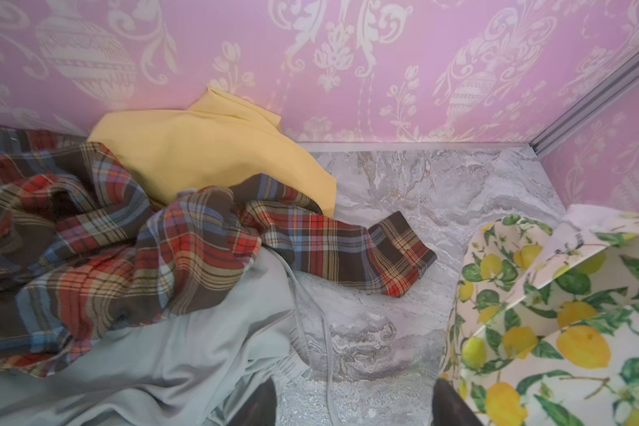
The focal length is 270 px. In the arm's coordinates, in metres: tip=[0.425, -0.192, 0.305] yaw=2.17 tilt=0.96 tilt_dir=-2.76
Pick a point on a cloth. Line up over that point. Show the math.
Cloth: pixel (218, 142)
Where the gripper would land: (285, 387)
Offset right in the image ≈ -0.123 m
Offset up in the image ≈ 0.276 m
Image right, in the arm's axes = (cos(yaw), sin(yaw)) = (cos(2.17), sin(2.17)) = (-0.564, 0.826)
Image up, in the arm's axes = (-sin(yaw), cos(yaw)) = (-0.826, -0.564)
Move = offset right * image right + offset up * image up = -0.123 * (-0.564, 0.826) + 0.276 * (-0.826, -0.564) = (-0.159, -0.257) m
New position = tip + move = (0.425, -0.192) + (-0.159, -0.257) = (0.266, -0.449) m
Length of the move = sqrt((-0.159)^2 + (-0.257)^2) = 0.302 m
Lined up before moving (within 0.02 m)? 0.302 >= 0.02, so no
